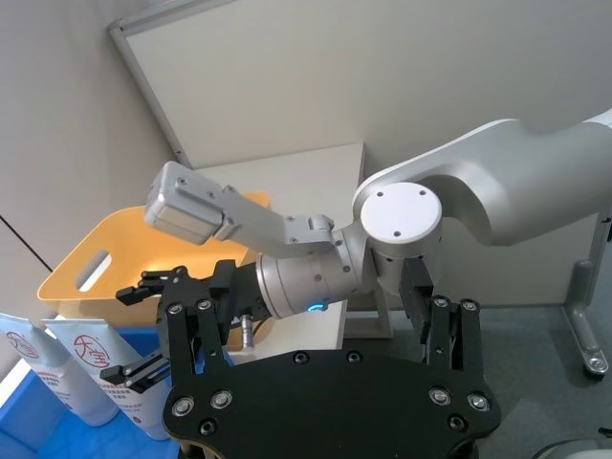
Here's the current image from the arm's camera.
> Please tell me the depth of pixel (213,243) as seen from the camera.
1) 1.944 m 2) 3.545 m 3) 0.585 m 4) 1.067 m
3
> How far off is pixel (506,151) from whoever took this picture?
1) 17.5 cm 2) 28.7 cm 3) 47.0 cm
2
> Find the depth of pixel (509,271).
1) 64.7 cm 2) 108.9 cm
2
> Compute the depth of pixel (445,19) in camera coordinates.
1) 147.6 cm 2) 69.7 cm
2
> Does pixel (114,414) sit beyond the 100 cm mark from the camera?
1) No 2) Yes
1
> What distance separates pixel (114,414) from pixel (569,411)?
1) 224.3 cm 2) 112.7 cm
2
